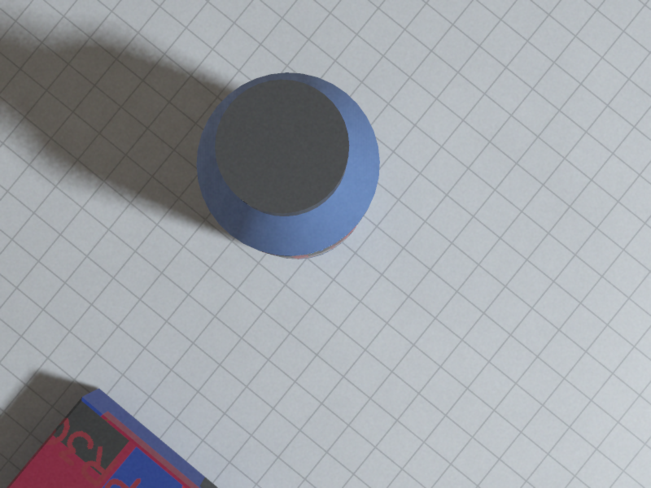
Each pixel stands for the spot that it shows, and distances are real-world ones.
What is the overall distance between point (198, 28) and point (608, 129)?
5.68 inches

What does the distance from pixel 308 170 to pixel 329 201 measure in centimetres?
2.0

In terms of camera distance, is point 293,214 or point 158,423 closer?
point 293,214

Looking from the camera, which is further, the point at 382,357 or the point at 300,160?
the point at 382,357

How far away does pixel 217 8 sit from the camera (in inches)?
13.88

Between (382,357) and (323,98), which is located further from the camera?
(382,357)

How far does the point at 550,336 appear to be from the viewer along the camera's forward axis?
0.349 metres

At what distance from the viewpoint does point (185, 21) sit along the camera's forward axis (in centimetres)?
35.2

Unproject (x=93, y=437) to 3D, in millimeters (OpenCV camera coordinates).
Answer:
(-73, 60, 323)

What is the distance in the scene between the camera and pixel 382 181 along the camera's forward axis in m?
0.351

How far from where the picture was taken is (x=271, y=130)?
230mm

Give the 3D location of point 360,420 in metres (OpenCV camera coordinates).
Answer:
(0.012, 0.060, 0.349)

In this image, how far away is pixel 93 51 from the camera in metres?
0.352

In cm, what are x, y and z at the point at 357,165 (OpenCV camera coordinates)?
(0.8, -1.9, 25.3)

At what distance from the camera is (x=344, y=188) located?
250 millimetres

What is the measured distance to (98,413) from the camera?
323 millimetres

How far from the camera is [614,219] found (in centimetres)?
35.1

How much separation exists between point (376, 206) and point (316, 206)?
0.112 meters

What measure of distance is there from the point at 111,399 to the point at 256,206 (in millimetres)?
144
